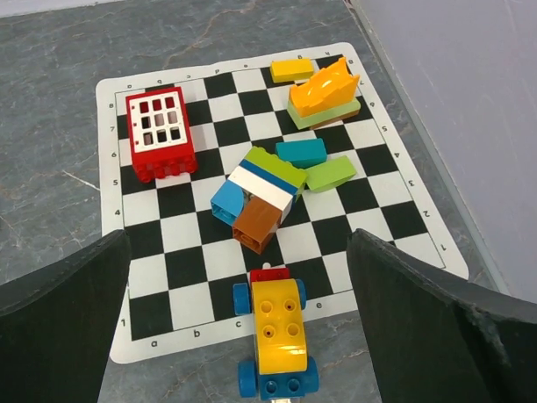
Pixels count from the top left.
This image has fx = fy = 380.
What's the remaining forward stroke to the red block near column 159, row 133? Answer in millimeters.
Close to 223 mm.

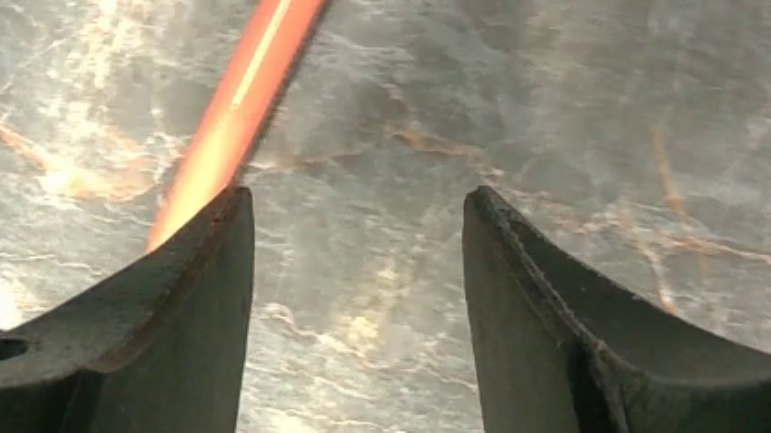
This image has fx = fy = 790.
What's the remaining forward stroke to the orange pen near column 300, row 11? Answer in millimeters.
Close to 40 mm.

